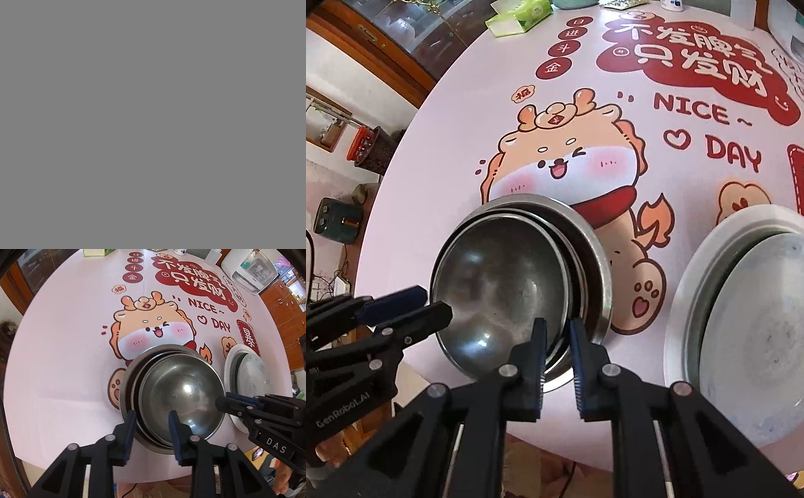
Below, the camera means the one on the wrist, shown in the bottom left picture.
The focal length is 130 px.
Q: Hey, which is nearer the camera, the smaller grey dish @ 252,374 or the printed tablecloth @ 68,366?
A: Of the smaller grey dish @ 252,374 and the printed tablecloth @ 68,366, the camera is closer to the printed tablecloth.
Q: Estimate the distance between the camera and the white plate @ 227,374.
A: The depth of the white plate @ 227,374 is 23.1 cm.
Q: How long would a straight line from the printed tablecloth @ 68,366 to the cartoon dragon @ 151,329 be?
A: As the crow flies, the printed tablecloth @ 68,366 to the cartoon dragon @ 151,329 is 17.0 cm.
